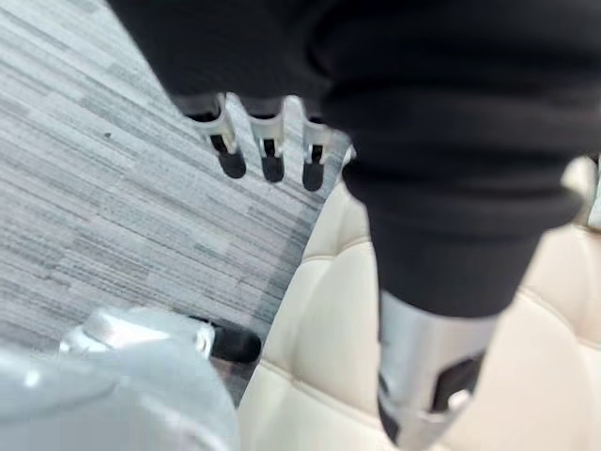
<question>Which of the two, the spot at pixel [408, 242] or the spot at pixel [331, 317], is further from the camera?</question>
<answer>The spot at pixel [331, 317].</answer>
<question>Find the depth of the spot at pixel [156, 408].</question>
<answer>It's 13.6 cm away.</answer>
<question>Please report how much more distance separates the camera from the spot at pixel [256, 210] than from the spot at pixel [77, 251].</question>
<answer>That's about 15.0 cm.</answer>
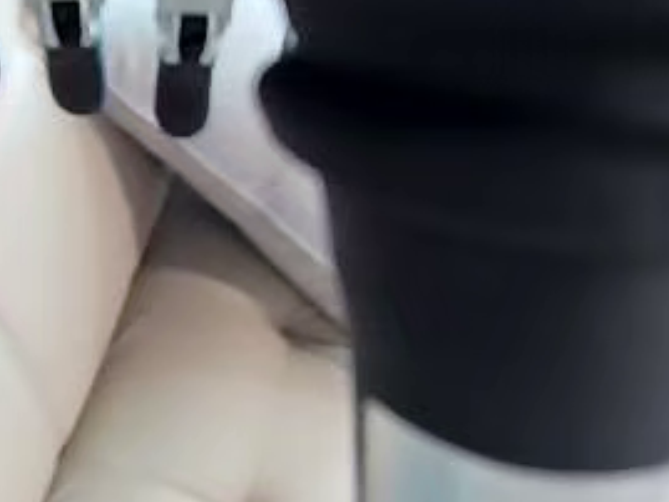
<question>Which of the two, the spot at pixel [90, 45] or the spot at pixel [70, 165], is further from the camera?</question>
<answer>The spot at pixel [70, 165].</answer>
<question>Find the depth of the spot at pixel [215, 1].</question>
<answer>It's 15.6 cm away.</answer>
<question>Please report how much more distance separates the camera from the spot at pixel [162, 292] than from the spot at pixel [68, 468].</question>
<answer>That's about 11.3 cm.</answer>
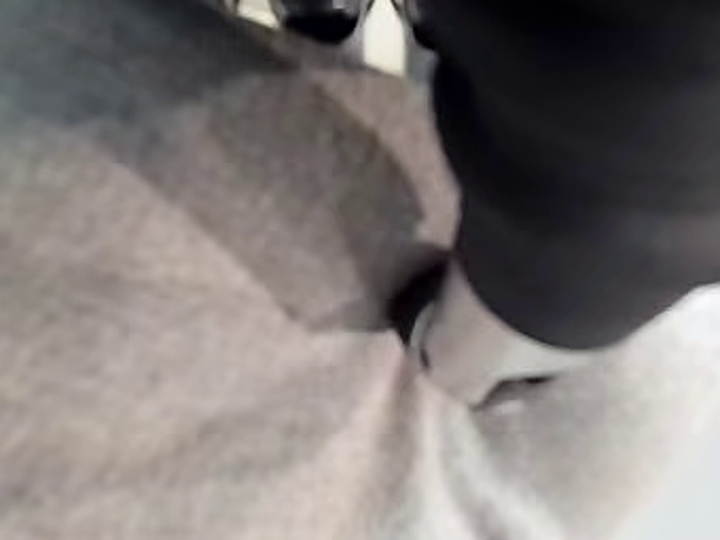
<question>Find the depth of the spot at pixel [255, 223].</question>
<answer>It's 8.6 cm away.</answer>
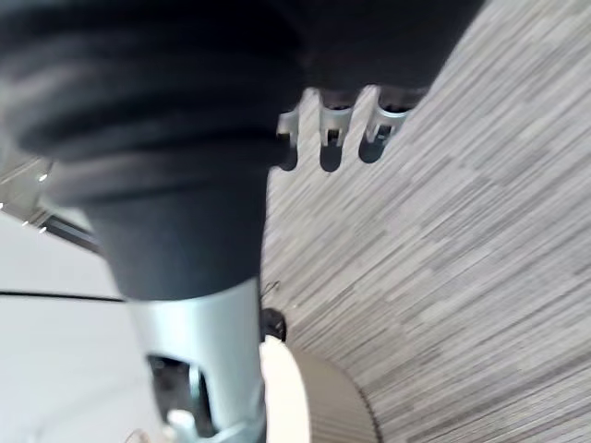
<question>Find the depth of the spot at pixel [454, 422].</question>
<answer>It's 58.5 cm away.</answer>
